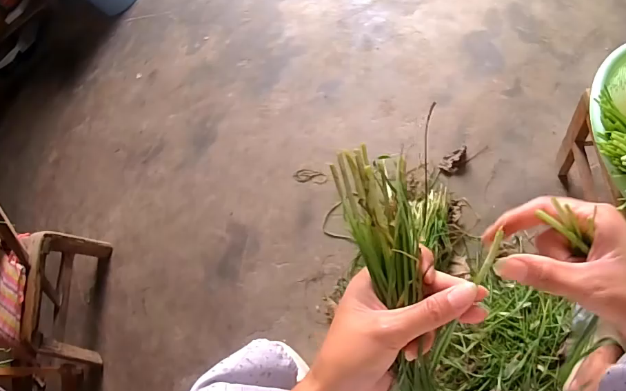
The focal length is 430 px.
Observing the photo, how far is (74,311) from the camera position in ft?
3.598

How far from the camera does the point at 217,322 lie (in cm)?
90.0

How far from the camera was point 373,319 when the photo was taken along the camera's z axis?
24.9 cm

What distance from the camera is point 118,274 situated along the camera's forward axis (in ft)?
3.495

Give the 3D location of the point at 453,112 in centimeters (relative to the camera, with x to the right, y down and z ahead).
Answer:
(30.4, -19.2, 90.1)

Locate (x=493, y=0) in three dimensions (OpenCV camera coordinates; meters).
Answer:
(0.444, -0.541, 0.980)

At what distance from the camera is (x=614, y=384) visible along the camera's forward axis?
35.6cm

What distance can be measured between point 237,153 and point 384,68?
409 millimetres

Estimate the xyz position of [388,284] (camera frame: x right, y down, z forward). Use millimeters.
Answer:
(48, 57, 267)

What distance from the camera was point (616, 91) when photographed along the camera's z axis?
0.480 metres

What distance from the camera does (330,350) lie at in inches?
10.17

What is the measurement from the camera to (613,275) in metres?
0.192

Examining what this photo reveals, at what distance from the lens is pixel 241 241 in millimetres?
963
